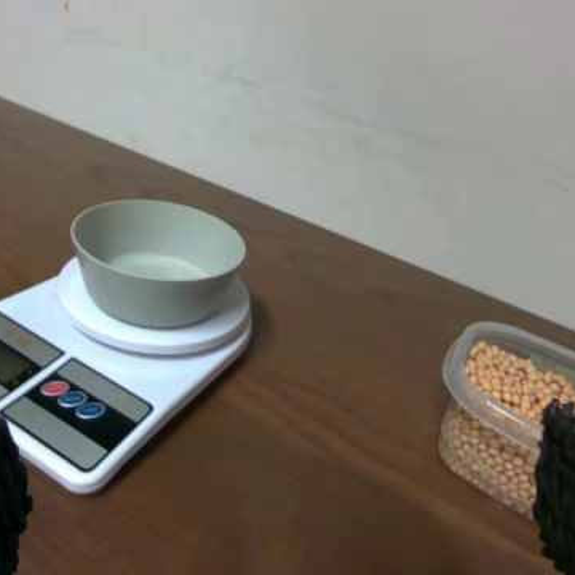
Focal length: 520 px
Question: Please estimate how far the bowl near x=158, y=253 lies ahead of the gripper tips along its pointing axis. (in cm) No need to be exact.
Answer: 32 centimeters

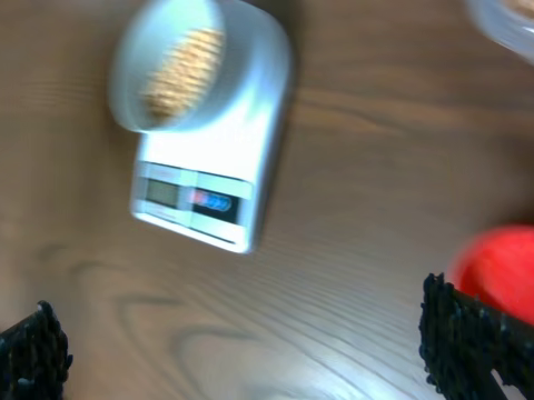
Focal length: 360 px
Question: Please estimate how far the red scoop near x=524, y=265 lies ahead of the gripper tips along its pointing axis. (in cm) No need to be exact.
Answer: 8 centimeters

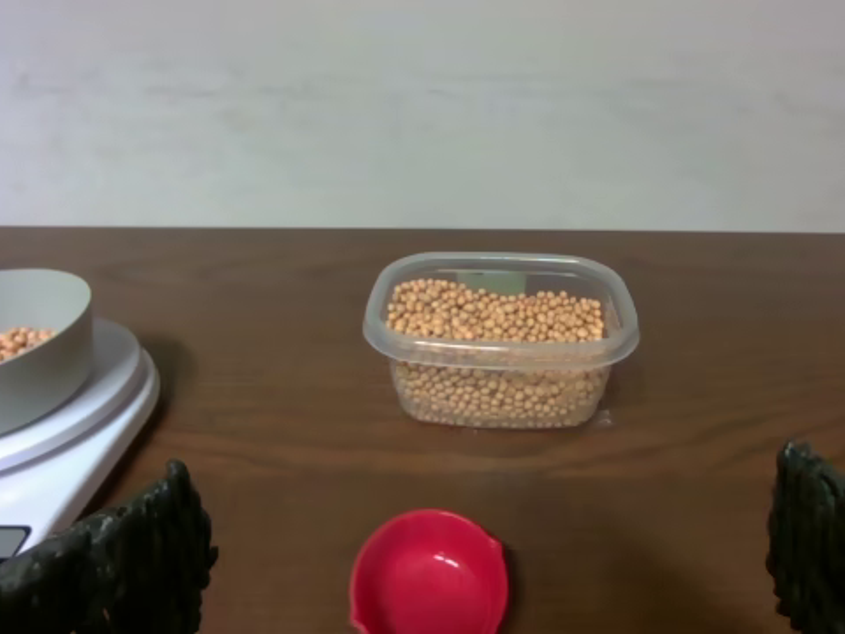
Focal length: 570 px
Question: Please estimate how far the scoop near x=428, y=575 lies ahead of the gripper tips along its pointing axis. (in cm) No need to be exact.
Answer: 11 centimeters

